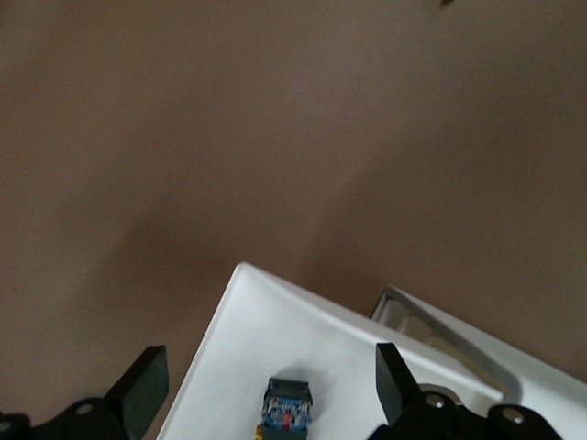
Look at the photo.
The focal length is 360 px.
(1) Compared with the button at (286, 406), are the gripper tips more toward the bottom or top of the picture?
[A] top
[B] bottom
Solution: A
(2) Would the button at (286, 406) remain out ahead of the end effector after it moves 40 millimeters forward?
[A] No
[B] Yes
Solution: B
